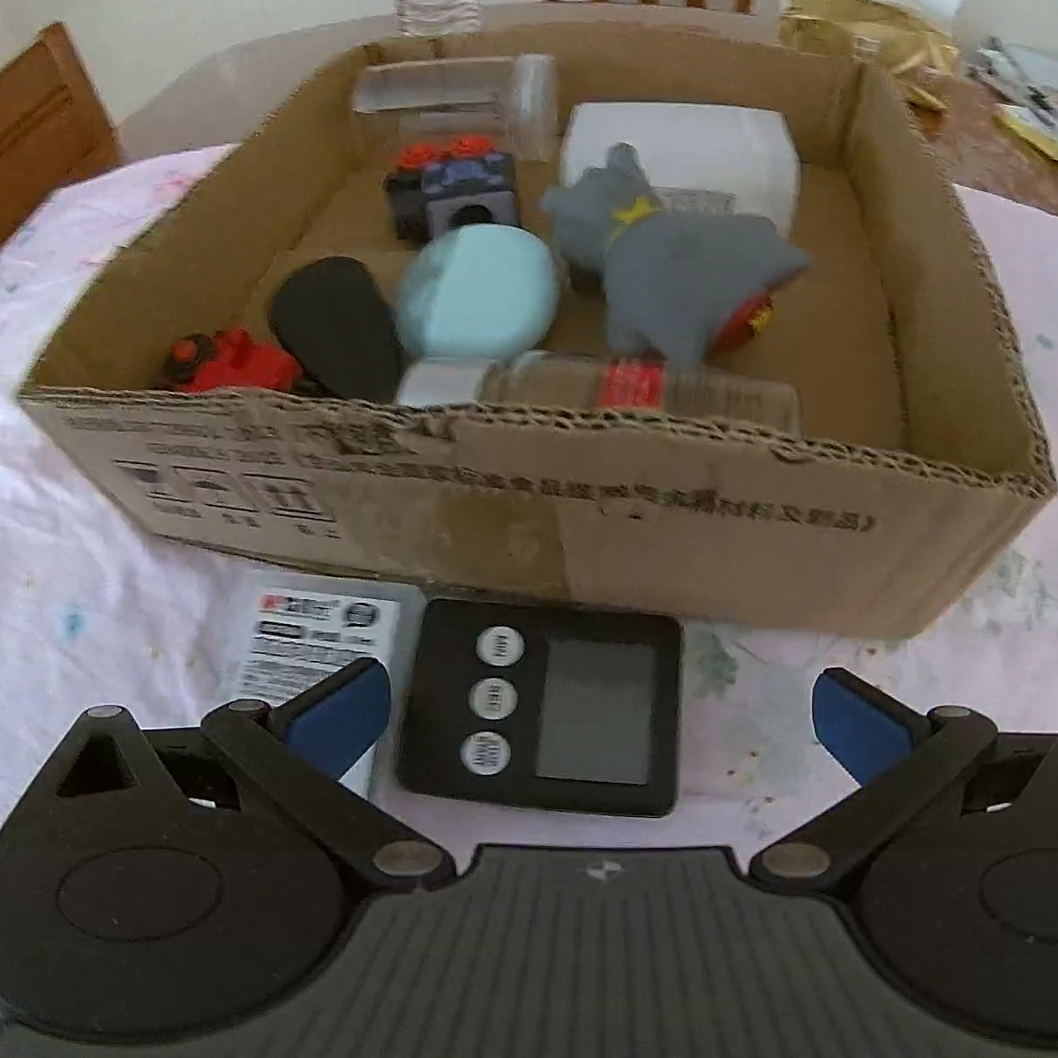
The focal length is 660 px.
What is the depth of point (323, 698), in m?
0.104
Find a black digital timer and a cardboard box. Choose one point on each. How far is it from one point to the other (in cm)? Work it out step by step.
Black digital timer: pixel (554, 709), depth ≈ 15.6 cm
Cardboard box: pixel (858, 526), depth ≈ 11.9 cm
Gap across the image ≈ 7.5 cm
Depth gap = 15.6 - 11.9 = 3.7 cm
Total distance = sqrt(gap across the image^2 + depth gap^2) = sqrt(7.5^2 + 3.7^2) = 8.4 cm
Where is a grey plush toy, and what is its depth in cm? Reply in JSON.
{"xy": [686, 283], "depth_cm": 17.0}
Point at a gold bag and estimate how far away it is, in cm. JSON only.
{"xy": [824, 20], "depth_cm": 34.0}
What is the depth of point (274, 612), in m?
0.165
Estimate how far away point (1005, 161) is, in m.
0.335
